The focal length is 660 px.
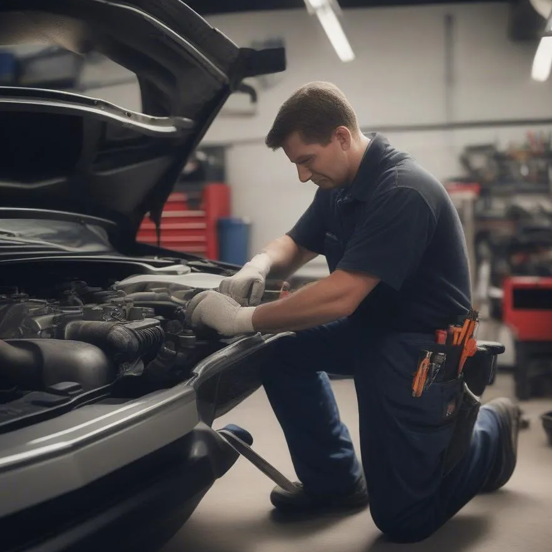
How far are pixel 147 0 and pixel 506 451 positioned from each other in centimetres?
163

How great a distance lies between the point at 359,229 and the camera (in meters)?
1.55

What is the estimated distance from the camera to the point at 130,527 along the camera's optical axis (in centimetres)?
105

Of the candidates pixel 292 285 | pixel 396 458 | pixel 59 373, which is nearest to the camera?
pixel 59 373

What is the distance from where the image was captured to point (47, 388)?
1114 mm

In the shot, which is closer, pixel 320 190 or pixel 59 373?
pixel 59 373

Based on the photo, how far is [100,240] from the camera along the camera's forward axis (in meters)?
2.05

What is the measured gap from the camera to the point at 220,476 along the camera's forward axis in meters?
1.28

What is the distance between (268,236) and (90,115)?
4206 millimetres

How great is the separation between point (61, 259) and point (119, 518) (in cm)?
81

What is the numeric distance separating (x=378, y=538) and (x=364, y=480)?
0.28 m

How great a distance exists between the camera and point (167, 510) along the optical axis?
1.13 metres

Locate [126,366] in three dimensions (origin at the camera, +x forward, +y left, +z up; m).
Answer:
(1.26, 0.29, -0.17)

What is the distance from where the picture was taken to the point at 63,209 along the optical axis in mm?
1941

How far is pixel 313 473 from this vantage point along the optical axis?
74.3 inches

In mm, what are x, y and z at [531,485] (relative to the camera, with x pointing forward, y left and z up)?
(2173, -836, -684)

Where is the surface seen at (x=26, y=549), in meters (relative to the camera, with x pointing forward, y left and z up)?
(0.91, 0.35, -0.38)

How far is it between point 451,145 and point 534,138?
62cm

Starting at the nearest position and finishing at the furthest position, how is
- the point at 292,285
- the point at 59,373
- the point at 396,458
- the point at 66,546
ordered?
the point at 66,546, the point at 59,373, the point at 396,458, the point at 292,285

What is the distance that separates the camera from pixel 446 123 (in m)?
5.34

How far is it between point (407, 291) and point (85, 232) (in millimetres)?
992

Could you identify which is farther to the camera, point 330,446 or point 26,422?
point 330,446

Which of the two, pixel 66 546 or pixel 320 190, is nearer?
pixel 66 546
